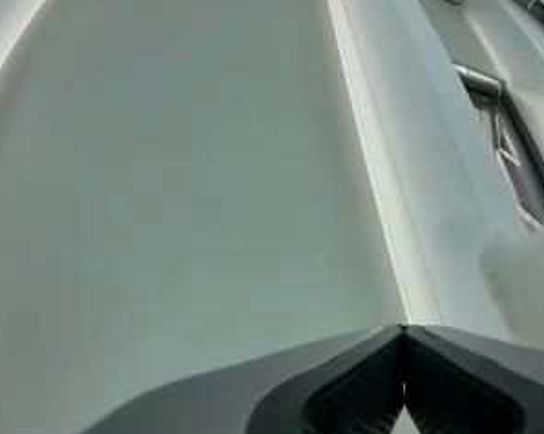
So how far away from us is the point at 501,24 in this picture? 30.1 inches
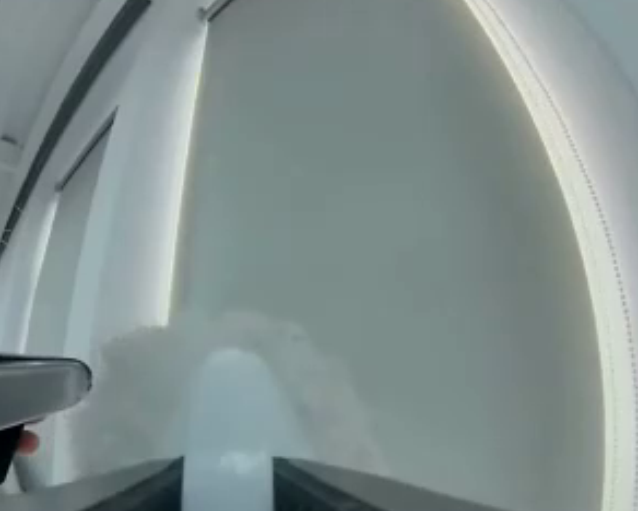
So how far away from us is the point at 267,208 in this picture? 23.5 inches
